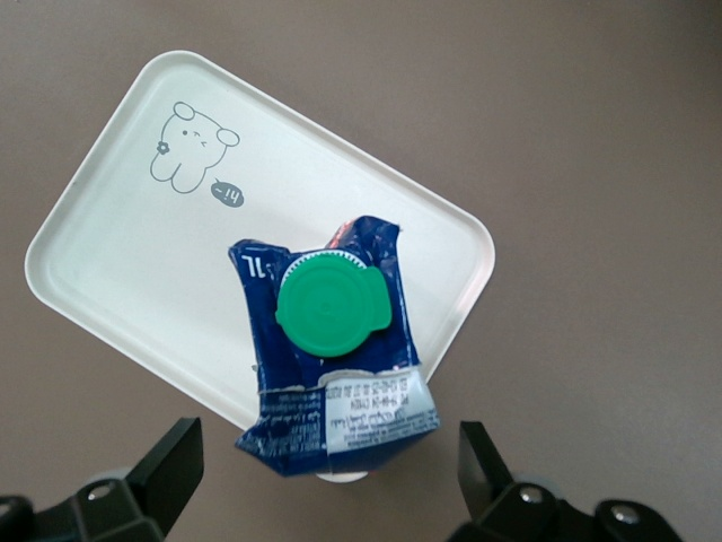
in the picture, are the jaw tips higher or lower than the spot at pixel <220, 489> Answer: In the picture, the jaw tips appear higher than the spot at pixel <220, 489>.
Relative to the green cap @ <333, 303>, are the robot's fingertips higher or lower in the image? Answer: In the image, the robot's fingertips appear lower than the green cap @ <333, 303>.
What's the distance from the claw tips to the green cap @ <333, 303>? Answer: My estimate: 0.059 metres.
